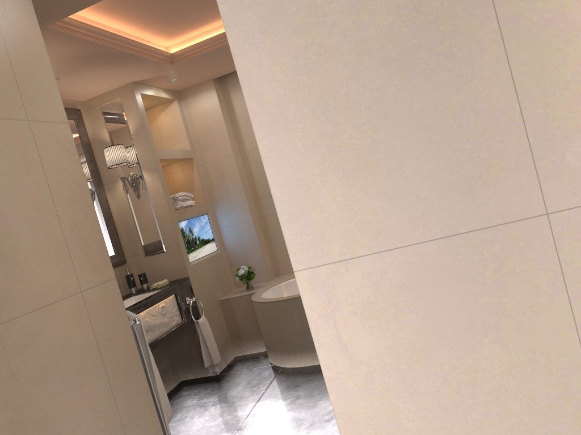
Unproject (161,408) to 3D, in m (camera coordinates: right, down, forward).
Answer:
(-0.59, 0.88, 2.32)

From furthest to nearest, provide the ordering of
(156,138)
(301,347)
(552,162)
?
(156,138) → (301,347) → (552,162)

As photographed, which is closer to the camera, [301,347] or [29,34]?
[29,34]

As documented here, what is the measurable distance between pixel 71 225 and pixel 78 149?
7.77 feet

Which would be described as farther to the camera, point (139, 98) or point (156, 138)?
point (156, 138)

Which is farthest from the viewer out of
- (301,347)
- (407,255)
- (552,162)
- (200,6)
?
(301,347)

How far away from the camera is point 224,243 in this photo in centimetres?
484

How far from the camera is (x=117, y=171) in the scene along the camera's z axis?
4.19 meters

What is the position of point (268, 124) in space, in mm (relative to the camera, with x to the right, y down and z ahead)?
(-39, -167, 904)

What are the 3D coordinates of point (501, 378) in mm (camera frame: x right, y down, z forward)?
(355, 271, 848)

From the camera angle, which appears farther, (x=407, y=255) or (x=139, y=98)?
(x=139, y=98)

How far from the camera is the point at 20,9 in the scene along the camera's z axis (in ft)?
6.13

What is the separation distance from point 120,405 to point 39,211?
2.48 feet

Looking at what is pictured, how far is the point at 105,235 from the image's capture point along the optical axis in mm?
4015

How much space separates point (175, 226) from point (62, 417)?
2.61 metres

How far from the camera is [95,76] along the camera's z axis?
3660 millimetres

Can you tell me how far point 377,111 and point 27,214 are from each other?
1314 mm

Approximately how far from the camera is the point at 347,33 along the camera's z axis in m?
0.84

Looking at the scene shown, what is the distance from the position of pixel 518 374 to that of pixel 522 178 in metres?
0.33

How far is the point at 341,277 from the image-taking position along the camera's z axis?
0.90m

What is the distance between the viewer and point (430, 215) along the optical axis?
0.84m

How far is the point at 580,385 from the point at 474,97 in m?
0.50

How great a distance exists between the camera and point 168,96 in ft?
15.0
